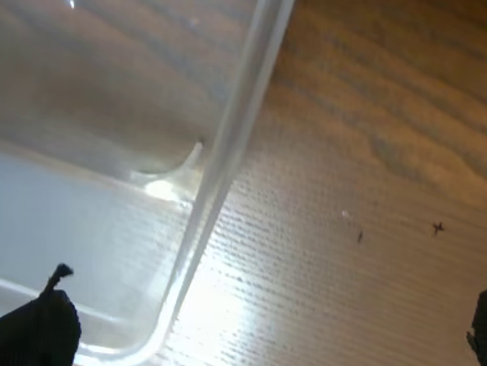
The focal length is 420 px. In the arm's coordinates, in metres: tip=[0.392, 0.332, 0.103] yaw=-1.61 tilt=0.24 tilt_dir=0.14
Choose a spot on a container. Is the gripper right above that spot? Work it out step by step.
Container: at (73, 59)
Spot straight below the gripper: (282, 199)
Offset right in the picture ≈ -0.099 m
Offset up in the picture ≈ 0.066 m
Picture right, in the arm's axes = (cos(yaw), sin(yaw)) = (cos(-1.61), sin(-1.61)) = (-0.039, -0.999)
Picture up, in the arm's axes = (-sin(yaw), cos(yaw)) = (0.999, -0.039)
Move = offset right × picture right + offset up × picture up = -0.099 × (-0.039, -0.999) + 0.066 × (0.999, -0.039) = (0.070, 0.096) m
Goal = tip + move = (0.392, 0.332) + (0.070, 0.096) = (0.462, 0.428) m
Distance to move = √(0.070² + 0.096²) = 0.119 m
Lined up (within 0.02 m)? 0.119 ≥ 0.02, so no
